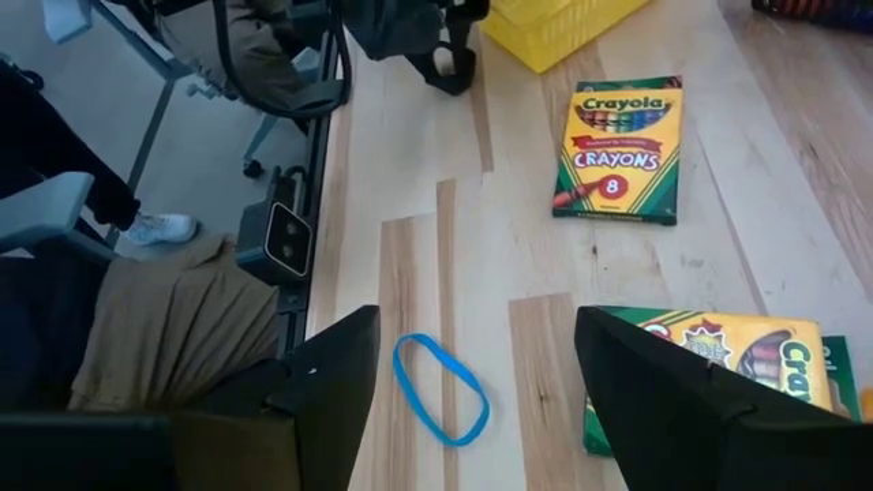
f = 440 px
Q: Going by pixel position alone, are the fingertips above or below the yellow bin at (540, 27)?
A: In the frame, the fingertips are below the yellow bin at (540, 27).
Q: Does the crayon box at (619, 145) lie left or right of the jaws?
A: Going by the photo, right.
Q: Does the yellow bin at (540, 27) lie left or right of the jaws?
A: Going by the photo, right.
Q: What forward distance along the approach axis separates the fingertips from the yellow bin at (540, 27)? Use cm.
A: Around 25.4 cm to go.
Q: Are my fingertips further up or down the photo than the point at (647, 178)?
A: In the photo, the fingertips appear further down.
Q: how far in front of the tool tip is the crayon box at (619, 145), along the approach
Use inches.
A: Around 7.7 in to go.
